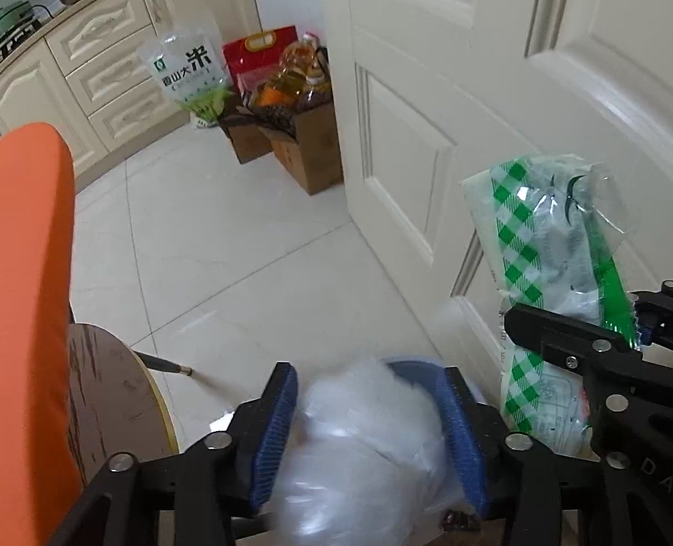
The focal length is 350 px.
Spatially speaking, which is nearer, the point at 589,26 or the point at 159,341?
the point at 589,26

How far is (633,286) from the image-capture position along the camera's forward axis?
0.633ft

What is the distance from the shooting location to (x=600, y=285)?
0.112 meters

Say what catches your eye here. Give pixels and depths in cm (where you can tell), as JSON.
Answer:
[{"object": "white door", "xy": [476, 61], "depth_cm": 25.6}, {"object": "crumpled clear plastic bag", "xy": [358, 459]}, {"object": "round stool", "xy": [111, 392], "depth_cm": 35.1}]

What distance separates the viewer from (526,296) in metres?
0.131

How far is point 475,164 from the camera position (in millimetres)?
341

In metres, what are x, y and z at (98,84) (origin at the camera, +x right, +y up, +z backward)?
(-0.951, 0.741, -1.016)

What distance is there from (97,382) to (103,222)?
1.060 m

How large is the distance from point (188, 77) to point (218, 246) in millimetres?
715

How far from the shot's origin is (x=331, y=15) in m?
0.464

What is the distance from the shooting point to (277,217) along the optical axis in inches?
40.87

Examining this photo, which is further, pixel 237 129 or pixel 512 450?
pixel 237 129

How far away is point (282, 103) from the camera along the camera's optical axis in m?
0.868

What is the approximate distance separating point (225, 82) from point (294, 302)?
3.093 ft

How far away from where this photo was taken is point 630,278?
0.193 meters

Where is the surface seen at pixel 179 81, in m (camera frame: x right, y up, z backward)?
(-0.614, 0.736, -1.129)

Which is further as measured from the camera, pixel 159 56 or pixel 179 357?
pixel 159 56

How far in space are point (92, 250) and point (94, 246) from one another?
0.015 m
